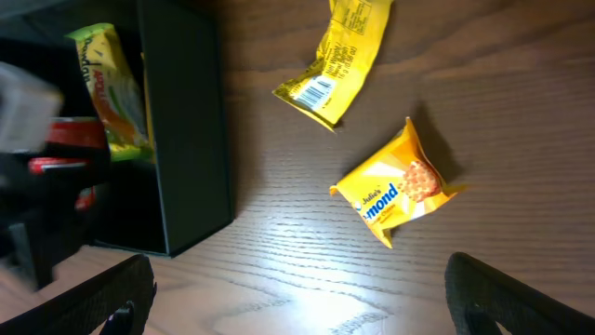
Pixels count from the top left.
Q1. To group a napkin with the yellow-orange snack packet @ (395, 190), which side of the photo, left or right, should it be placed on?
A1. right

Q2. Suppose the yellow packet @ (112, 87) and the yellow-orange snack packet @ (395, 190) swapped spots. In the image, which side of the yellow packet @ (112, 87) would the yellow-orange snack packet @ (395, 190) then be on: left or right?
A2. left

